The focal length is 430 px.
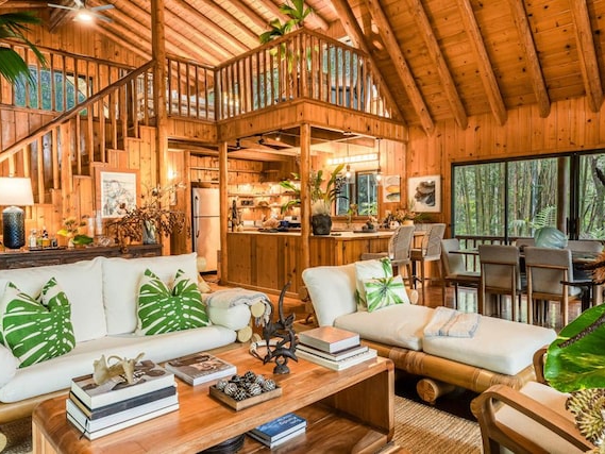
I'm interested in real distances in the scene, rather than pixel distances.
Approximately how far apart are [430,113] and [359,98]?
1.38 metres

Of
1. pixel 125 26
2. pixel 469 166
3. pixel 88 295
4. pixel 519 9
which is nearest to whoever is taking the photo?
pixel 88 295

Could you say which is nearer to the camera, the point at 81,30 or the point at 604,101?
the point at 604,101

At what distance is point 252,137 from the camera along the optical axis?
23.3ft

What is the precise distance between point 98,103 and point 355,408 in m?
5.59

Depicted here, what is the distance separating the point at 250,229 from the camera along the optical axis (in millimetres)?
8927

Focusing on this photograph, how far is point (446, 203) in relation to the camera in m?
7.29

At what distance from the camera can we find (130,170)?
6.04 metres

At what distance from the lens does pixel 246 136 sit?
681cm

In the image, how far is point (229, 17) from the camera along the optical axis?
8491 millimetres

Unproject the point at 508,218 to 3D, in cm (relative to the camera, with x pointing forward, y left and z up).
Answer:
(671, -329, 14)

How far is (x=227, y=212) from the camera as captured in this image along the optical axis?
7.28 metres

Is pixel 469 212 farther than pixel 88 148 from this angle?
Yes

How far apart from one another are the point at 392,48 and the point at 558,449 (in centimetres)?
636

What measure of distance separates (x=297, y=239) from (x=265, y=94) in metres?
2.25

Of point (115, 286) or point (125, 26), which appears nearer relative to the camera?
point (115, 286)

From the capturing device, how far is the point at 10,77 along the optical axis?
7.50ft

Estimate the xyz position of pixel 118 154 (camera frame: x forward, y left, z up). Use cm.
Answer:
(595, 254, 100)

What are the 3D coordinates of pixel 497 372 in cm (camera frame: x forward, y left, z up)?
(241, -112, -83)

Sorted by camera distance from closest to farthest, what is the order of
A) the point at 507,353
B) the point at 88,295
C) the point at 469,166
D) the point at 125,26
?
the point at 507,353 → the point at 88,295 → the point at 469,166 → the point at 125,26

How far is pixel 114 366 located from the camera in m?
1.67

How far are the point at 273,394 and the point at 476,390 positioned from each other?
135 centimetres

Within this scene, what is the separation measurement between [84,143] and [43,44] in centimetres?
434
